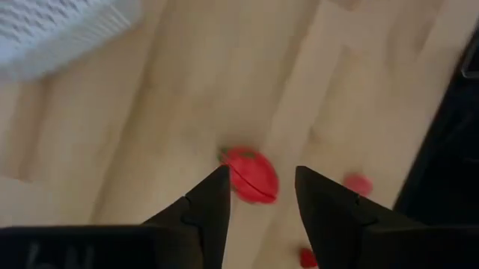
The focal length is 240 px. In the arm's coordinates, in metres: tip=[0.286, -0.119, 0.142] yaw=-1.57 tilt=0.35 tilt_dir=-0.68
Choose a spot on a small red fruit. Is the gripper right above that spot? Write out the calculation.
Small red fruit: at (255, 184)
Going straight down, the gripper lands at: (220, 144)
Offset right in the picture ≈ 0.026 m
Offset up in the picture ≈ -0.032 m
Picture right, in the arm's axes = (cos(yaw), sin(yaw)) = (cos(-1.57), sin(-1.57)) = (0.001, -1.000)
Picture up, in the arm's axes = (-sin(yaw), cos(yaw)) = (1.000, 0.001)
Move = offset right × picture right + offset up × picture up = 0.026 × (0.001, -1.000) + (-0.032) × (1.000, 0.001) = (-0.032, -0.026) m
Goal = tip + move = (0.286, -0.119) + (-0.032, -0.026) = (0.254, -0.145) m
Length of the move = √((-0.032)² + (-0.026)²) = 0.041 m
Lined up (within 0.02 m)? 0.041 ≥ 0.02, so no
